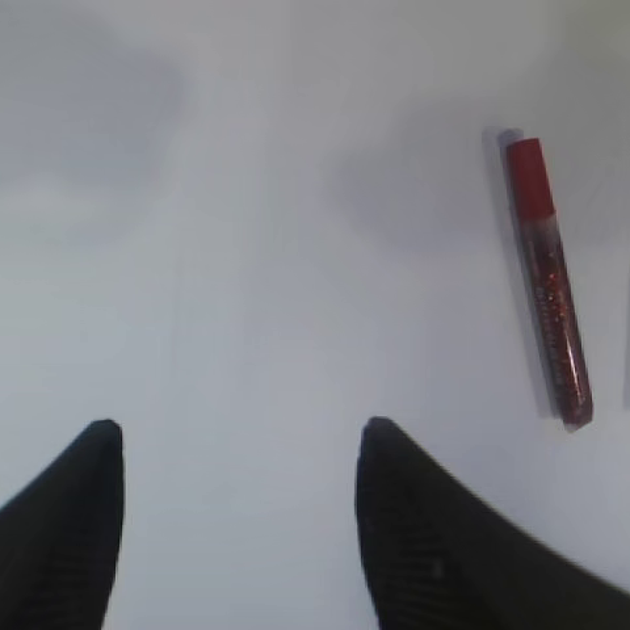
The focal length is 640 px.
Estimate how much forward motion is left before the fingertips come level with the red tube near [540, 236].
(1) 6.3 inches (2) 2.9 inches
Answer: (1) 6.3 inches
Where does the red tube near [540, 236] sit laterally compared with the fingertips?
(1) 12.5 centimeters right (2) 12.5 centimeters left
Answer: (1) 12.5 centimeters right
